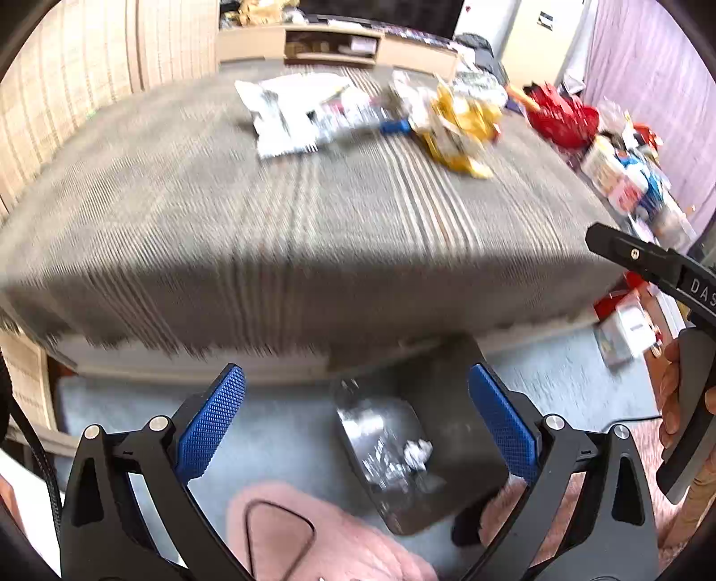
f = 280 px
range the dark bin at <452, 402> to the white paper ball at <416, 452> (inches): 4.3
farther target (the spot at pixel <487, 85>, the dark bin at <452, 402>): spot at pixel <487, 85>
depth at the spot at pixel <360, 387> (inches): 16.9
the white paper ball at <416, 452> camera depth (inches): 15.6
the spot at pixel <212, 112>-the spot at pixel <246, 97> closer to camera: spot at pixel <246, 97>
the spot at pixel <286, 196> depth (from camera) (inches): 7.3
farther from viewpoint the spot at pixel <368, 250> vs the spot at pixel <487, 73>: spot at pixel <487, 73>
